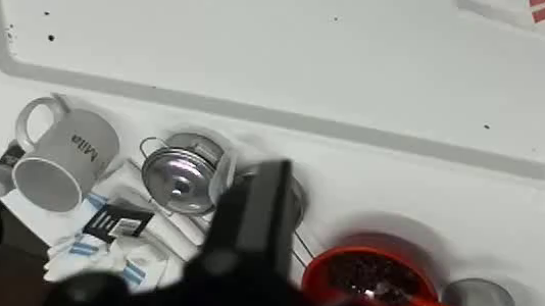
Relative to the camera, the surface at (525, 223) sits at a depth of 83.2 centimeters.
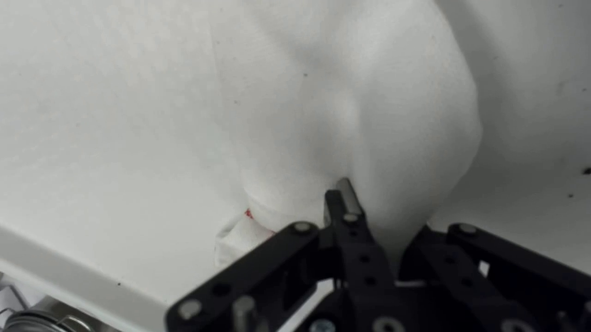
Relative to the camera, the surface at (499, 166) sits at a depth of 17.8 centimeters.
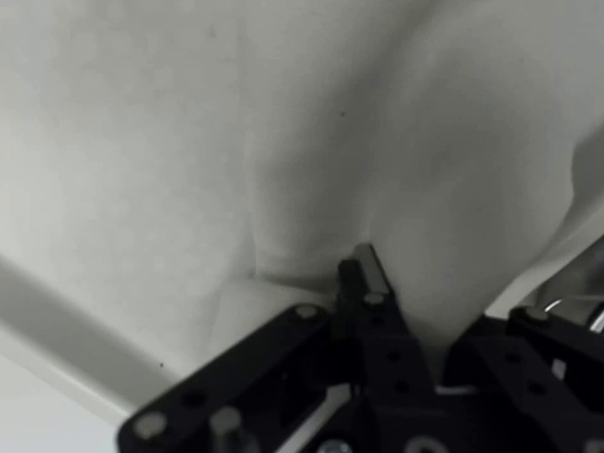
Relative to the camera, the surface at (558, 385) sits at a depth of 9.1 centimeters.
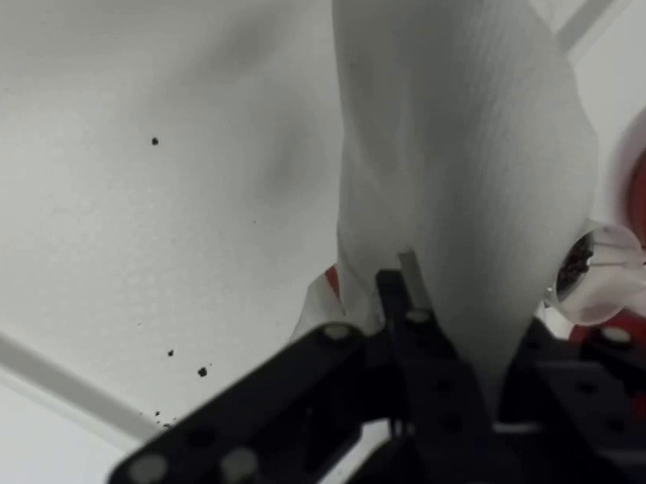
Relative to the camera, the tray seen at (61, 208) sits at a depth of 37.8 centimeters.
